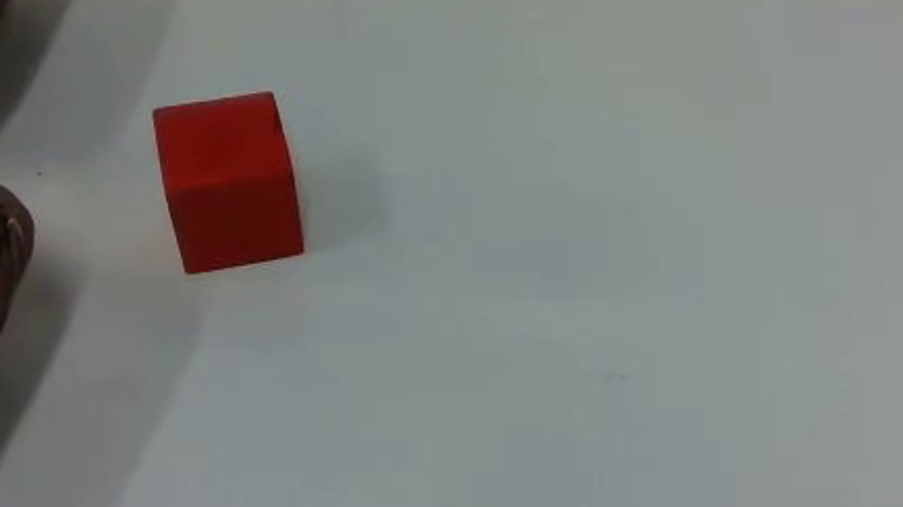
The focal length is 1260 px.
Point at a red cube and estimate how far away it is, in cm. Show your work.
Location: (227, 179)
Edges: (215, 100), (242, 264)
Size in the image = sqrt((242 - 215)^2 + (264 - 100)^2) = 166 px
Physical size ≈ 6.7 cm
Depth = focal length * physical size / size in the image = 1260 * 6.7 / 166 = 50.9 cm
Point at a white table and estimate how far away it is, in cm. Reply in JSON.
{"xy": [715, 262], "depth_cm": 52.5}
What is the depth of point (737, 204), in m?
0.548
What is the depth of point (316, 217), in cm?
53.9
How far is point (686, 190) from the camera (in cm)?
55.3
